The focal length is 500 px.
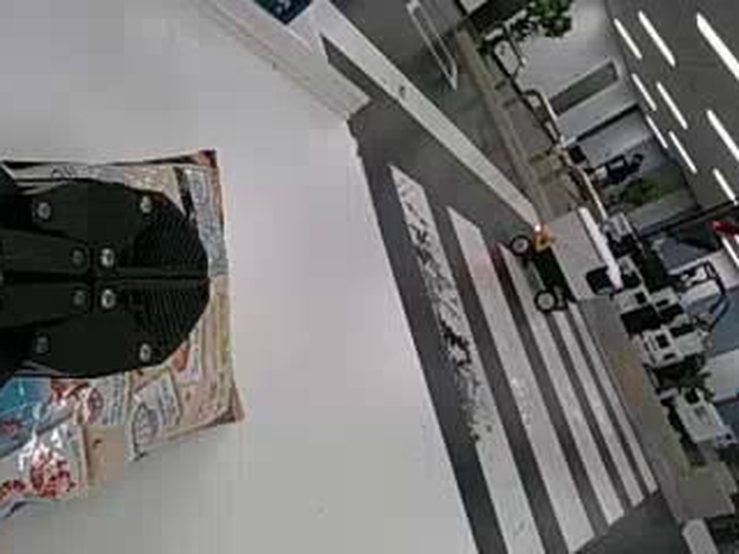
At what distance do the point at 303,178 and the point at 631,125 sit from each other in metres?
15.37

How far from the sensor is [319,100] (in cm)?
67.4

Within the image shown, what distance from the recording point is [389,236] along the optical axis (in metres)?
2.56

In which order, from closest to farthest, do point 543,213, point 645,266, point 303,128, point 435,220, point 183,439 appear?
point 183,439 → point 303,128 → point 435,220 → point 543,213 → point 645,266

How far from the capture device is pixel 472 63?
7.99m

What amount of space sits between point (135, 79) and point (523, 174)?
7110 millimetres

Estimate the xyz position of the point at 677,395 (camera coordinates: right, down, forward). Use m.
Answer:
(4.783, 1.849, 7.801)

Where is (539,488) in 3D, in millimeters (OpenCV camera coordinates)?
(906, 1132, 2687)

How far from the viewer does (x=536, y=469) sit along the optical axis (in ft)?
9.11

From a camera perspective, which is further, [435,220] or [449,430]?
[435,220]

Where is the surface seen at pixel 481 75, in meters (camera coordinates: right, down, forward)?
(1.797, -3.258, 8.056)

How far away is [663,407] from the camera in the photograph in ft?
24.53

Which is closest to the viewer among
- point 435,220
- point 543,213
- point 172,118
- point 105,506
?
point 105,506

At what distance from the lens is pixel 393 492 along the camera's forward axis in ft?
1.41

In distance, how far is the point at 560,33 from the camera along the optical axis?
7.92 metres

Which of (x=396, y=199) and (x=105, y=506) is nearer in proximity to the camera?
(x=105, y=506)

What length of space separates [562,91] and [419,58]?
9.76m

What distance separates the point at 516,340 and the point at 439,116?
7.358ft

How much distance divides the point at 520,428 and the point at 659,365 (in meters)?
6.71

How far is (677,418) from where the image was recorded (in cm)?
777.7

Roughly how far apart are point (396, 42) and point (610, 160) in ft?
36.38

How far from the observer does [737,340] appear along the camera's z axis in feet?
39.72

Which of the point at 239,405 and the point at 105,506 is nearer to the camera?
the point at 105,506
